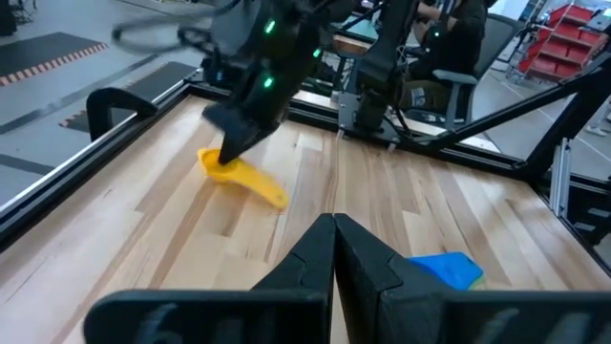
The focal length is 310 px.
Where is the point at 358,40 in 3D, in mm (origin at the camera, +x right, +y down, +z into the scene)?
(260, -683, 1572)

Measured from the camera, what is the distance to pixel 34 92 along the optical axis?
202.2cm

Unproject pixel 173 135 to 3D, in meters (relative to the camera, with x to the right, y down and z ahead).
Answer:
(-0.211, -0.062, 0.484)

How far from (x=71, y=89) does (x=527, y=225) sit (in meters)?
2.711

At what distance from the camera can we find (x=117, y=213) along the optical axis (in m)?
0.336

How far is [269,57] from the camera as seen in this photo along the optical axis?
1.058 feet

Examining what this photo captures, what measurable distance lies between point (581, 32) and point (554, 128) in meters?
6.397

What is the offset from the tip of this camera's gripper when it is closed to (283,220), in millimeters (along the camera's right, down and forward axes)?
(-41, 39, 283)

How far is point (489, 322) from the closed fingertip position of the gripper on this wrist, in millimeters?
74

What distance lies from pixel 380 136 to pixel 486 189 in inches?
8.89

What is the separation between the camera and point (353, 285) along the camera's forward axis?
7.7cm

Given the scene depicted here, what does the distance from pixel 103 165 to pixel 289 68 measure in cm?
26.4

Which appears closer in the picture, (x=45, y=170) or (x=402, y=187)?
(x=402, y=187)

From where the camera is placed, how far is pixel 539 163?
24.71 inches

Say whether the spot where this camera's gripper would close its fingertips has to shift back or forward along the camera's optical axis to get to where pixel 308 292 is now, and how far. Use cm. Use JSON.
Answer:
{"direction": "back", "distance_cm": 7.4}

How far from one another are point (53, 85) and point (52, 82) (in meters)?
0.041

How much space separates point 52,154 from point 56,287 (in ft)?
5.777

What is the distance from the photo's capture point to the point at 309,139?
583mm

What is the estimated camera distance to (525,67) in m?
5.438

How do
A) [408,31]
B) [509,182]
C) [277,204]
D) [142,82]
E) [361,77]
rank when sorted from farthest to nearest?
[142,82] > [509,182] > [361,77] > [408,31] > [277,204]

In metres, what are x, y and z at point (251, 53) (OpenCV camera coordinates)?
(-0.056, -0.121, 0.310)

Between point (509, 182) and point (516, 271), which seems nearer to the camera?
point (516, 271)

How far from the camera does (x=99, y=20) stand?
343.3 centimetres

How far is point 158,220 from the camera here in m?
0.343

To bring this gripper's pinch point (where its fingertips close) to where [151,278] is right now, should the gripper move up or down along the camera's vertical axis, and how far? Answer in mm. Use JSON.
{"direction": "down", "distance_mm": 78}

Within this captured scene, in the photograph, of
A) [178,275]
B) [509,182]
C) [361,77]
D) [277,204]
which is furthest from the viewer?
[509,182]

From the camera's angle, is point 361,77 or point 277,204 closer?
point 277,204
